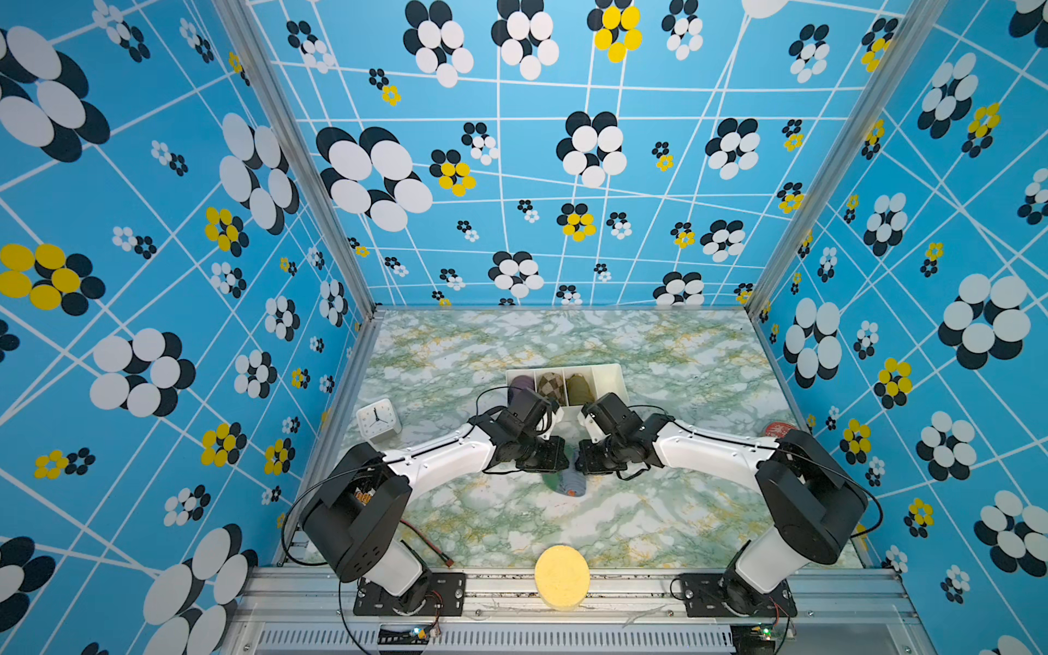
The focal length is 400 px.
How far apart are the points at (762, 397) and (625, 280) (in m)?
0.483
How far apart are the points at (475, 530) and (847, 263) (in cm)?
99.5
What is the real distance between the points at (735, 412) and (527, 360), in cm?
54.6
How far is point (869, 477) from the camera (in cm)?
83.6
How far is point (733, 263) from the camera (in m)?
1.137
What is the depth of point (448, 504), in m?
0.863
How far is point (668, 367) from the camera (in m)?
1.088
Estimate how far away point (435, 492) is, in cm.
88.1
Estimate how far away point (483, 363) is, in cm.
109.7
